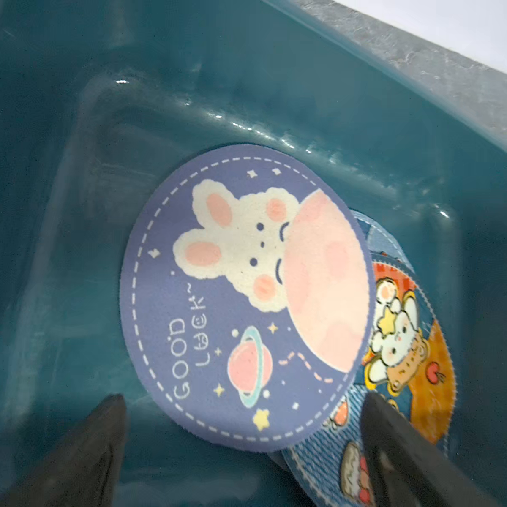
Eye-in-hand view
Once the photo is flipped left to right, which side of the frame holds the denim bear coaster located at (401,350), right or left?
left
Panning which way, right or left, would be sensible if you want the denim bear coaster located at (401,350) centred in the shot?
right
